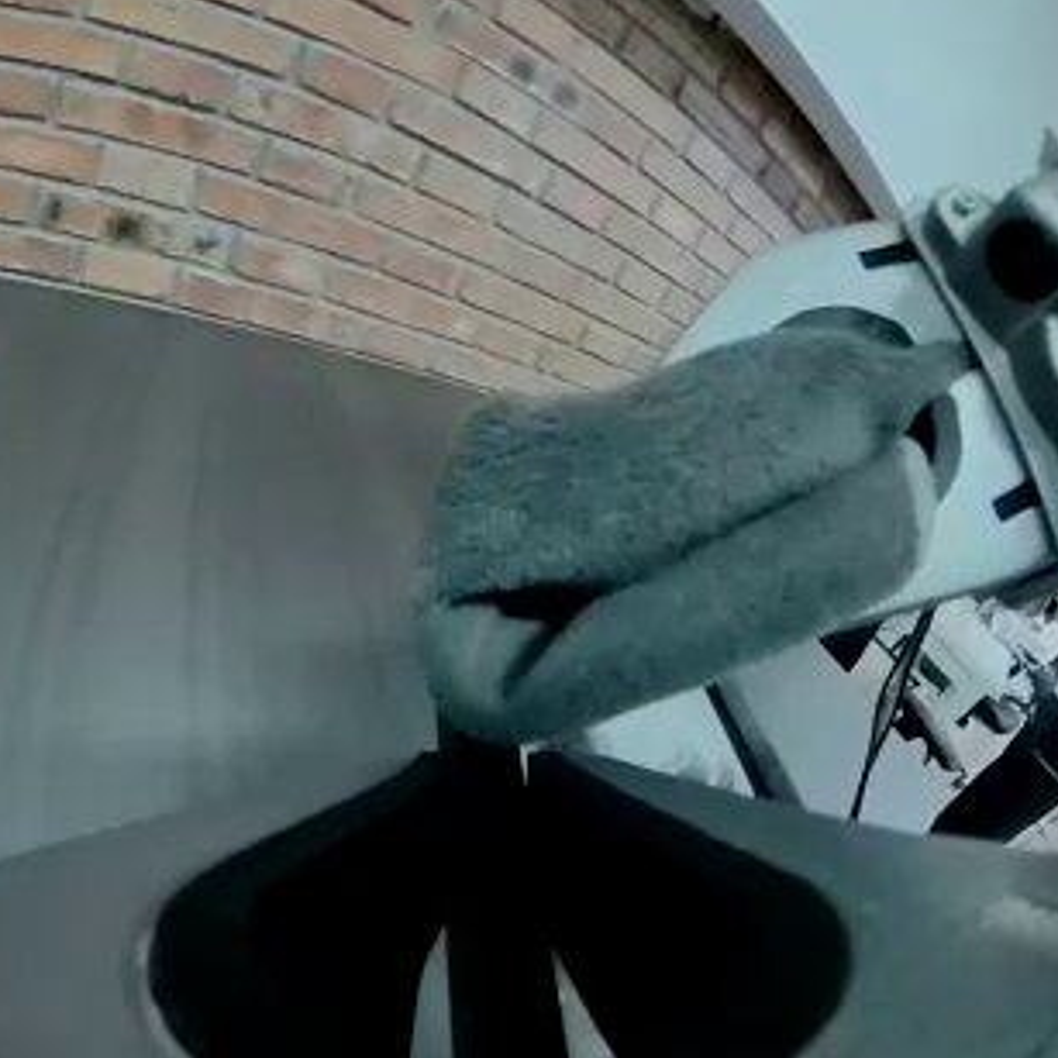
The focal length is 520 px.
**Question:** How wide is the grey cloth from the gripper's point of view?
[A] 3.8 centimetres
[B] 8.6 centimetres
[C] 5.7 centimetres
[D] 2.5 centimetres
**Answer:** C

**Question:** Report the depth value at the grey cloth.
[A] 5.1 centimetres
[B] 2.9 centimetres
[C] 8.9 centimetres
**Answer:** C

